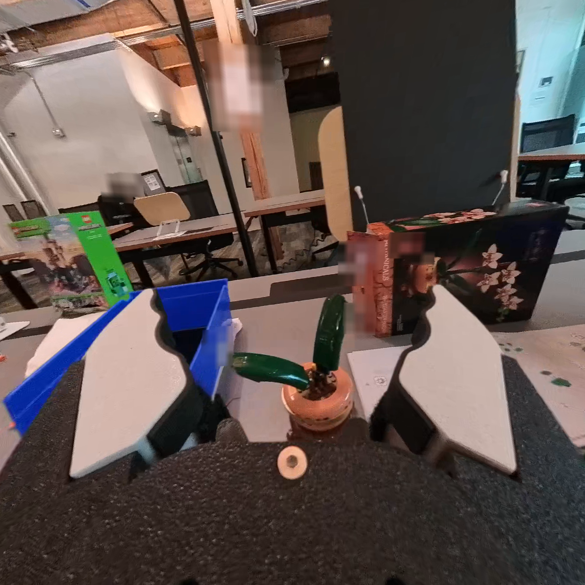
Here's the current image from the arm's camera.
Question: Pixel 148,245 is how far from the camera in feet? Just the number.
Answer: 5.9

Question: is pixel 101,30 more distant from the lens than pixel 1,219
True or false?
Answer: false

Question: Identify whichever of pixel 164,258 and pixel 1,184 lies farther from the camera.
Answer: pixel 1,184

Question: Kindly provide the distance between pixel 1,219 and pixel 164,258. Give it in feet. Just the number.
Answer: 12.4

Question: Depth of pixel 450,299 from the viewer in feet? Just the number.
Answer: 0.3

